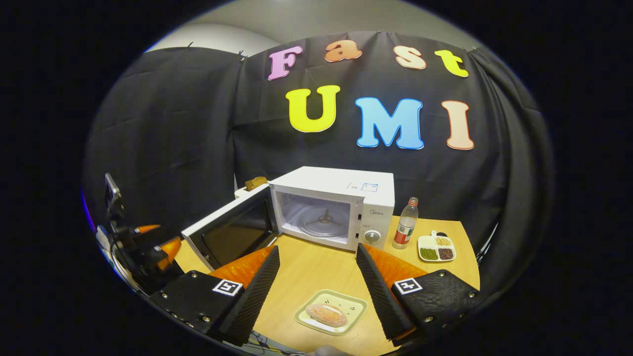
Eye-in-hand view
Q: Tell me the distance from the viewpoint to the white microwave oven at [341, 207].
A: Its depth is about 26.1 inches.
Q: From where the camera stands, is the round wooden table at [316, 277] or point [248, 70] closer?
A: Closer: the round wooden table at [316, 277]
Q: distance camera point [409, 148]
A: Roughly 26.5 inches.
